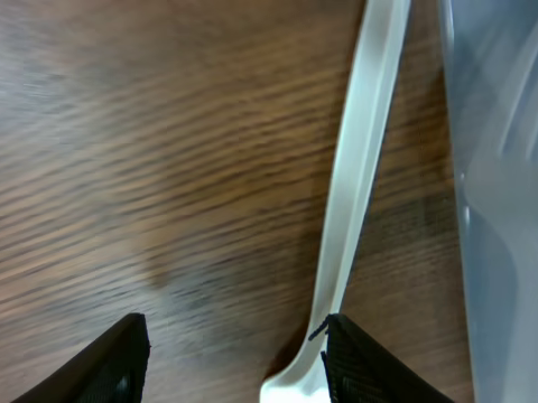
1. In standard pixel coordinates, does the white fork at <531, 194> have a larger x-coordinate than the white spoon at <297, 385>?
yes
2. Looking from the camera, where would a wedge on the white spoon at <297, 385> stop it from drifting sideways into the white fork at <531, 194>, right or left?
right
